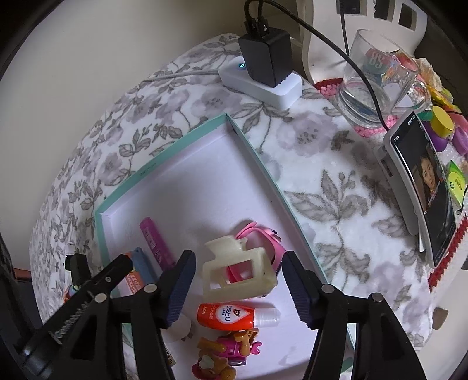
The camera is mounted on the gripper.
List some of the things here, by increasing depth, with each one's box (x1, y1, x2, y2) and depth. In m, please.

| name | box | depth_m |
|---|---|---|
| pink wristwatch | [226, 221, 286, 283] | 0.150 |
| purple marker tube | [140, 217, 176, 271] | 0.174 |
| shallow white box | [95, 114, 325, 380] | 0.193 |
| white power strip | [219, 56, 302, 110] | 0.193 |

